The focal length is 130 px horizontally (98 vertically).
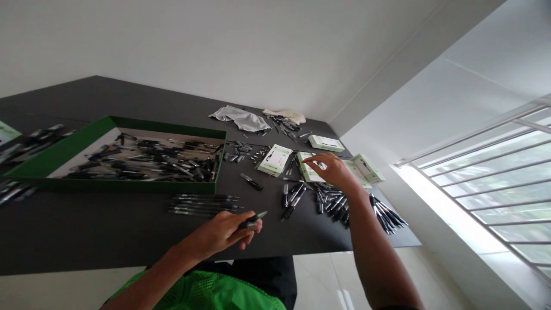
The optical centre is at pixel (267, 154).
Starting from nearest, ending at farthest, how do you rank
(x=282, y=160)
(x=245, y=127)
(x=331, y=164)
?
(x=331, y=164)
(x=282, y=160)
(x=245, y=127)

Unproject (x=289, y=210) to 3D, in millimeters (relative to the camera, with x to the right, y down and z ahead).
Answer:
(55, 188, 340)

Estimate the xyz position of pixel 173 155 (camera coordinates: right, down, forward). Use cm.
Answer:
(-26.6, 0.3, 37.3)

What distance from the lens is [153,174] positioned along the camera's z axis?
0.32 metres

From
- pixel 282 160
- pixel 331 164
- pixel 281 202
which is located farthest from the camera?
pixel 282 160

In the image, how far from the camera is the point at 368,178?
0.48m

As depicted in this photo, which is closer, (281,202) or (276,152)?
(281,202)

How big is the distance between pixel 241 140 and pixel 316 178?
32.0 centimetres

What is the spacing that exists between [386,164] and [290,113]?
1.49m

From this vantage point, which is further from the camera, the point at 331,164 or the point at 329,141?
the point at 329,141

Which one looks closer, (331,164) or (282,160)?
(331,164)

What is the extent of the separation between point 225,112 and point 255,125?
17.8cm

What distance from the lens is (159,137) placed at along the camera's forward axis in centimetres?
41.6

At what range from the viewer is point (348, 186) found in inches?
11.52

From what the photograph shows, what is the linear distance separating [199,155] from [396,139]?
141.6cm

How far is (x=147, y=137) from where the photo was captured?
40.5cm

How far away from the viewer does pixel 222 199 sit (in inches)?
12.56

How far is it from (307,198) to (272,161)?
17.4 cm

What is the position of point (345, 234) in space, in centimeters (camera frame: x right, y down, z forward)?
(20.0, 27.3, 34.4)

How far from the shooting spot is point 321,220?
0.35m

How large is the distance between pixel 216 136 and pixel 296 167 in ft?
0.99

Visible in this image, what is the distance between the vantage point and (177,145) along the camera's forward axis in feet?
1.34

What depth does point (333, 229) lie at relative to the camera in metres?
0.34
